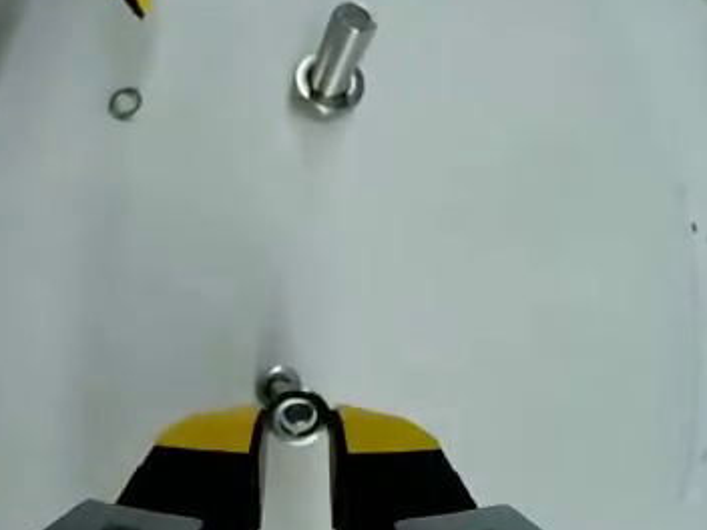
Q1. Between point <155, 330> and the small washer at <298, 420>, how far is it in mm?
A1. Approximately 84 mm

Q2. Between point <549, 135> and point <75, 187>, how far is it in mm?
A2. Approximately 284 mm

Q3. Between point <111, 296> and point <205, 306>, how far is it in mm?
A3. Approximately 44 mm

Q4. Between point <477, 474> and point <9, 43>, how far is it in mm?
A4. Approximately 364 mm

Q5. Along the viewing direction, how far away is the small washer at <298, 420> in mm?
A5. Approximately 129 mm

